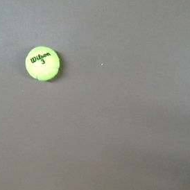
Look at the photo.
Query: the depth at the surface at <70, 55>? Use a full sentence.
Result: The distance from the camera to the surface at <70, 55> comes out to 59 cm.
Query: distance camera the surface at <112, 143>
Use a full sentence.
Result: The surface at <112, 143> has a depth from the camera of 60 cm.
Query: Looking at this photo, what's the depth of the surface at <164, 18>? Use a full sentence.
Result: From the lens, the surface at <164, 18> is about 58 cm away.
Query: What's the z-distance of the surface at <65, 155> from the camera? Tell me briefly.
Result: The depth of the surface at <65, 155> is 61 cm.
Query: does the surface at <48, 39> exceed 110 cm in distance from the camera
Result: no
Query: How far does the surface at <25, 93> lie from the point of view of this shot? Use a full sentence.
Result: The surface at <25, 93> lies at roughly 59 cm from the camera.
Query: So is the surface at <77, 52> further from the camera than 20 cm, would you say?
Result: yes
